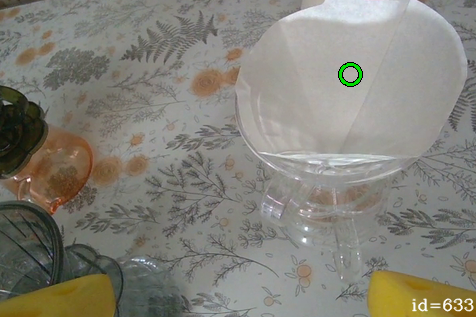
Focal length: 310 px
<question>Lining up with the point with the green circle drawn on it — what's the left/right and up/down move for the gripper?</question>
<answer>Right by 6.7 cm; up by 4.5 cm.</answer>
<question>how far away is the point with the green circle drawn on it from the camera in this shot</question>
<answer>18.4 cm.</answer>
